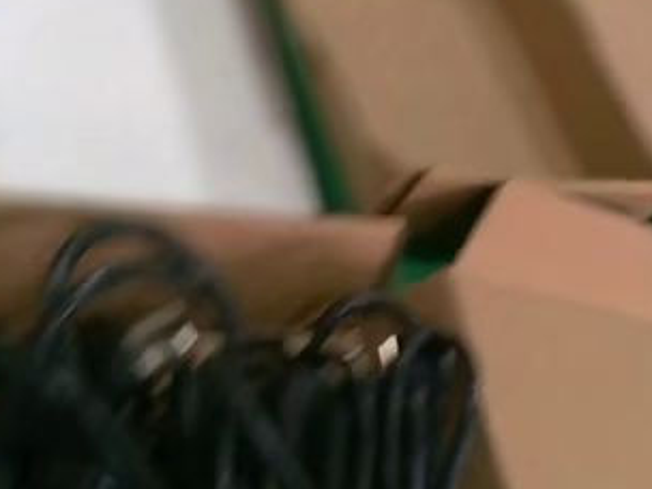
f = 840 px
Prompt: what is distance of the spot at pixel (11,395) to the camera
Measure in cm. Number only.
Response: 25.8

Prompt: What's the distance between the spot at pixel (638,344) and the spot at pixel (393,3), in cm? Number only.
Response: 24.3

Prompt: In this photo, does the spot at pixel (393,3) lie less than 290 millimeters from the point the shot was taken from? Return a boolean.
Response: false

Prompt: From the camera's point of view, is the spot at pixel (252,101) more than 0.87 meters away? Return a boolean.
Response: false

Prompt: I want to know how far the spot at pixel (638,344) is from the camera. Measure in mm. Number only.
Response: 425

